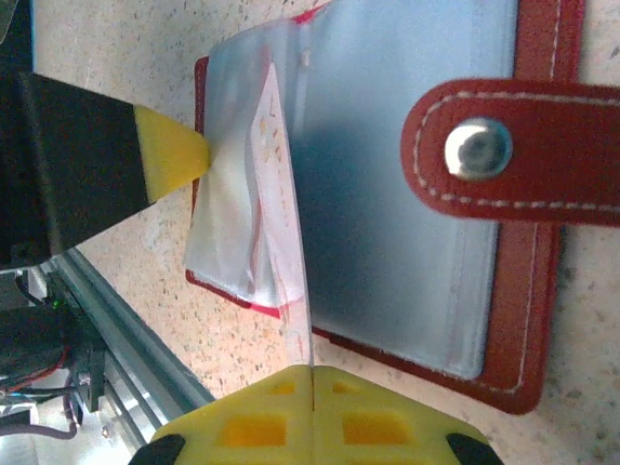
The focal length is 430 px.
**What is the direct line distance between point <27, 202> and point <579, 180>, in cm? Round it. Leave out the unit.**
16

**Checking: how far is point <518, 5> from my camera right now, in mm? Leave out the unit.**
86

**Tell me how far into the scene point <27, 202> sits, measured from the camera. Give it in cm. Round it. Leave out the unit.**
14

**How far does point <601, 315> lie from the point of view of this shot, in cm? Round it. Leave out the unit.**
8

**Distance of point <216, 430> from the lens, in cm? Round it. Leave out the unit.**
7

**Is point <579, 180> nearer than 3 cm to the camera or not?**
no

